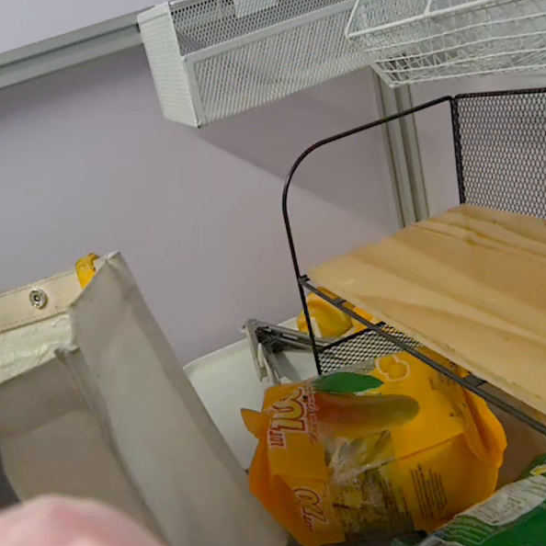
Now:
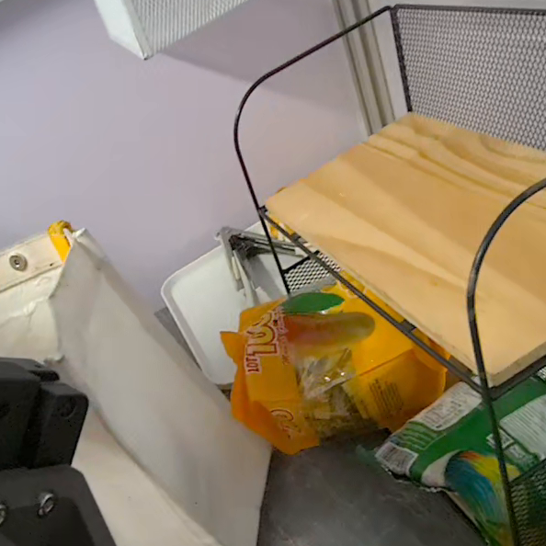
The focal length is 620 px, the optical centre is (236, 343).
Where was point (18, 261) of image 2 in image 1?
[38, 298]
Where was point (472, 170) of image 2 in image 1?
[537, 246]
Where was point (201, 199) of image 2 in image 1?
[230, 285]
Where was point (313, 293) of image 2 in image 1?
[349, 374]
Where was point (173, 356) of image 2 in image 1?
[190, 411]
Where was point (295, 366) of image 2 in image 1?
[324, 445]
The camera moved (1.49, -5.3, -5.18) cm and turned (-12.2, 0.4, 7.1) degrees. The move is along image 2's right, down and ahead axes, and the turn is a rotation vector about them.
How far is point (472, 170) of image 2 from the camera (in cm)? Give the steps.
In image 1: (537, 246)
Lens distortion: small, but non-square pixels can throw off triangulation
Depth ~ 43.0 cm
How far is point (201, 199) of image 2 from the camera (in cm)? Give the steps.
In image 1: (230, 285)
Lens distortion: small, but non-square pixels can throw off triangulation
Depth ~ 81.8 cm
